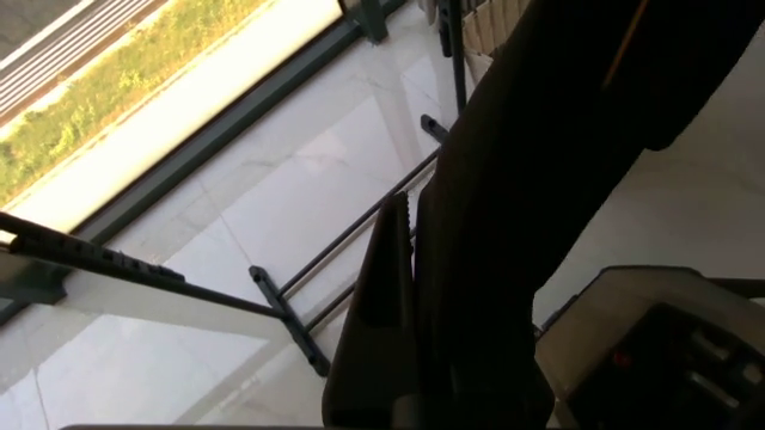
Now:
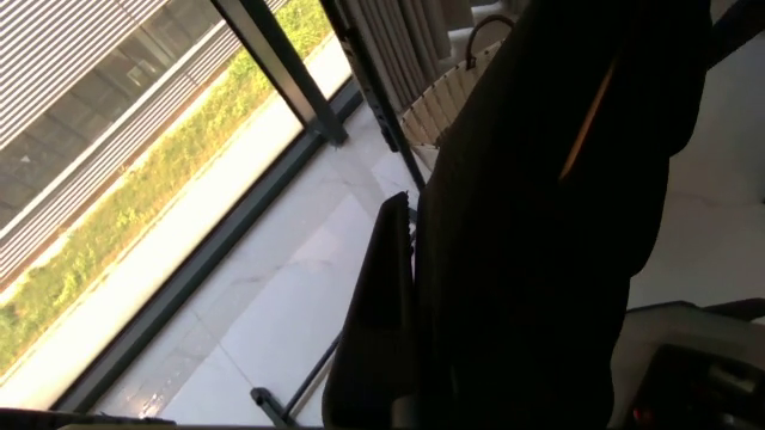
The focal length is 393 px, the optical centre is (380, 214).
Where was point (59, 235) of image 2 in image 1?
[58, 83]
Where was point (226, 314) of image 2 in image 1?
[232, 193]
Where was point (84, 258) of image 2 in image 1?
[83, 113]
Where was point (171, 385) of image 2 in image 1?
[170, 248]
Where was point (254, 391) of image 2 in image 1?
[252, 268]
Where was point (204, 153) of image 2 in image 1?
[220, 27]
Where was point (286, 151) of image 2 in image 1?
[318, 36]
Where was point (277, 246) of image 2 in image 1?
[294, 136]
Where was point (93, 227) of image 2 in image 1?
[94, 82]
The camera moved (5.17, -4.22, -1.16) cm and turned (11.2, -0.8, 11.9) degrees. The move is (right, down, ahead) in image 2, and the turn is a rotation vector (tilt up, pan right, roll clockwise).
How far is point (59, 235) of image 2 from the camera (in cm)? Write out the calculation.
In image 1: (58, 83)
Lens distortion: small
Without the rotation = (58, 83) rotated by (-11.2, 0.8, -11.9) degrees = (64, 229)
Disparity in y = 229 − 235 = -6 px, too small to triangulate
Depth ≈ 253.5 cm
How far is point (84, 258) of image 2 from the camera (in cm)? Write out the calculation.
In image 1: (83, 113)
Lens distortion: small
Without the rotation = (83, 113) rotated by (-11.2, 0.8, -11.9) degrees = (90, 253)
Disparity in x = 90 − 84 = 6 px, too small to triangulate
Depth ≈ 257.0 cm
